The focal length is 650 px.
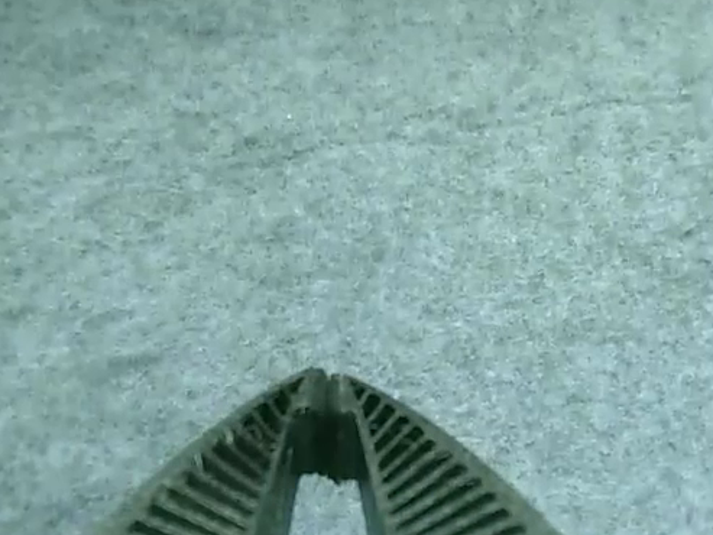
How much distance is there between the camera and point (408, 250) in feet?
0.669

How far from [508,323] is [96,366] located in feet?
0.387

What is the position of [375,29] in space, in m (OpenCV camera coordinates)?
(0.007, -0.089, 0.244)

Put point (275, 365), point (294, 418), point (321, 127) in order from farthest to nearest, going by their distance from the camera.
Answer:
point (321, 127)
point (275, 365)
point (294, 418)

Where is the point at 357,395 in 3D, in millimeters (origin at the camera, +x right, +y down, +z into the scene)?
(0, 24, 124)

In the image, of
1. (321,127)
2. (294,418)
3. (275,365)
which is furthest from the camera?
(321,127)

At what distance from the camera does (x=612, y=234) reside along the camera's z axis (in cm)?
20.9

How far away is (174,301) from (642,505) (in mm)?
141

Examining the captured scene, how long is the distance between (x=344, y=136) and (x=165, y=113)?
6.1 centimetres

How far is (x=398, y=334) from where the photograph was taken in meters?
0.191

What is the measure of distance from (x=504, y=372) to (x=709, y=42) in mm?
164

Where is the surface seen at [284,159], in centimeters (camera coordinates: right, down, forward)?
(-2.4, -3.6, 21.6)

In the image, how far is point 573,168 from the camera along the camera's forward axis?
22.1 cm

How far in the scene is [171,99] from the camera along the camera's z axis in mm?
224

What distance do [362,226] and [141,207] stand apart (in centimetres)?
6.9

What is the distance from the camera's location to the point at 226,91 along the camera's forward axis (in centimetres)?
22.7

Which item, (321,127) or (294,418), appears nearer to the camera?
(294,418)

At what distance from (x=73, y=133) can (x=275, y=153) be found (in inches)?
2.58

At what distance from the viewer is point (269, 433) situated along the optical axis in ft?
0.363

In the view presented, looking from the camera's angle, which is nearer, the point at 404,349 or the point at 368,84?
the point at 404,349

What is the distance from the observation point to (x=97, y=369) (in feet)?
0.599

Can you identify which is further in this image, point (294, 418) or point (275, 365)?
point (275, 365)

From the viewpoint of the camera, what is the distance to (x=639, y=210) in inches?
8.43
